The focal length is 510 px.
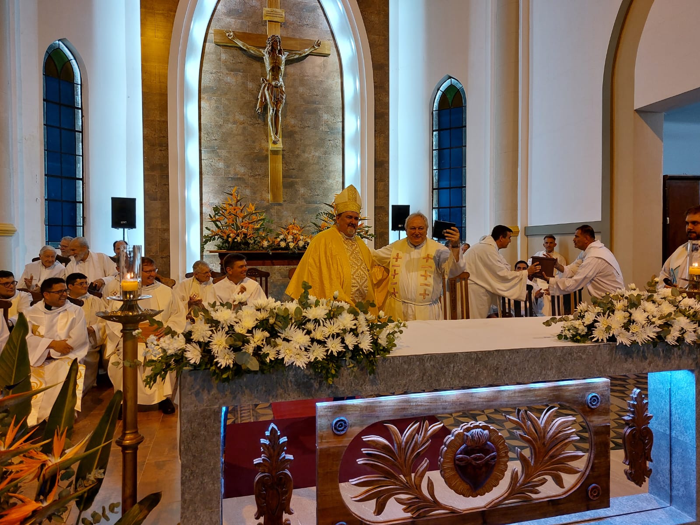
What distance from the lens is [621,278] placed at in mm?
5867

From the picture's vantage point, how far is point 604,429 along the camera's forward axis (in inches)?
93.4

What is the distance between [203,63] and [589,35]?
25.5ft

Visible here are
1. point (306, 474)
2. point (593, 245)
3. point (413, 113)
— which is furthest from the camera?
point (413, 113)

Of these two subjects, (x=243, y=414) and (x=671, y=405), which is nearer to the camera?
(x=671, y=405)

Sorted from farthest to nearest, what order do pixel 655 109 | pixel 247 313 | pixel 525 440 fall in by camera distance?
pixel 655 109 > pixel 525 440 > pixel 247 313

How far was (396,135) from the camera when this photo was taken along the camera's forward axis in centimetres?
1245

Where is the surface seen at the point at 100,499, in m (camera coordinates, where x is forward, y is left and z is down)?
(2.93, 1.42, 1.35)

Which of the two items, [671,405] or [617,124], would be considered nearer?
[671,405]

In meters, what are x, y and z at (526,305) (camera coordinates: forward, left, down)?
(6.29, -2.16, 0.53)

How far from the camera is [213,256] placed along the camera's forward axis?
11.4 metres

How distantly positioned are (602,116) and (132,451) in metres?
7.91

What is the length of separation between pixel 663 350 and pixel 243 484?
7.42 ft

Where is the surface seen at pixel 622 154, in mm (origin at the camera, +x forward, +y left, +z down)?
(7582, -4023, -1593)

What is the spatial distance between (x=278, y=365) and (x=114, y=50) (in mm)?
10919

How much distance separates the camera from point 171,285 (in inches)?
247

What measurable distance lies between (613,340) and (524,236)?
7.73m

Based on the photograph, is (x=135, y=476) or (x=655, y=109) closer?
(x=135, y=476)

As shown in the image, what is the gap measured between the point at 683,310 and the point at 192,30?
11.3 metres

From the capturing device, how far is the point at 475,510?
222cm

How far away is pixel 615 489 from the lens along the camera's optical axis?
290cm

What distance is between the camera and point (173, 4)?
10.8 m

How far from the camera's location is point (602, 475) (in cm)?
238
